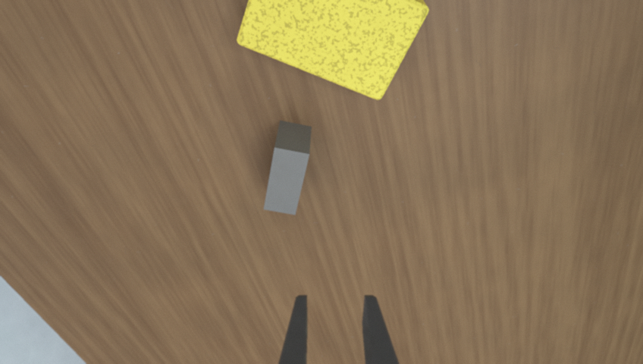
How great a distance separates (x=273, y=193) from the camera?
35.2cm

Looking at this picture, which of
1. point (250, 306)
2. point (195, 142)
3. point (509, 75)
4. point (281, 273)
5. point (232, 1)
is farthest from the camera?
point (250, 306)

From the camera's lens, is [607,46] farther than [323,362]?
No

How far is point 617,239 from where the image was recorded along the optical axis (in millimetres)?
430

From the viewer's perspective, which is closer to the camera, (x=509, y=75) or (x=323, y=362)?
(x=509, y=75)

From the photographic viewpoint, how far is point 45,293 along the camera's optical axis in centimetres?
49.7

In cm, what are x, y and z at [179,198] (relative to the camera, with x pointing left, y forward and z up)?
(13.3, 41.1, -1.5)

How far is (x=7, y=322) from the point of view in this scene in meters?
0.586

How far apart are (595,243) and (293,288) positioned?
310 mm

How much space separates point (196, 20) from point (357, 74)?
0.404 ft

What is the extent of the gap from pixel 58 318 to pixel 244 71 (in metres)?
0.401

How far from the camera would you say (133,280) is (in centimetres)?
48.0

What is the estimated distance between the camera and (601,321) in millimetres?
506

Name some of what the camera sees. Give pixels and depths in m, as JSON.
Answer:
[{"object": "sponge", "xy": [336, 37], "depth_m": 0.279}, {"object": "block", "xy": [288, 167], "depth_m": 0.336}]

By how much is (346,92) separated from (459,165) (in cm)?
12.1

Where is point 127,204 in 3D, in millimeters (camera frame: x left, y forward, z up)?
(184, 416, -21)

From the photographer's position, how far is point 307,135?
0.350 m

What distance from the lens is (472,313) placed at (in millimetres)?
502
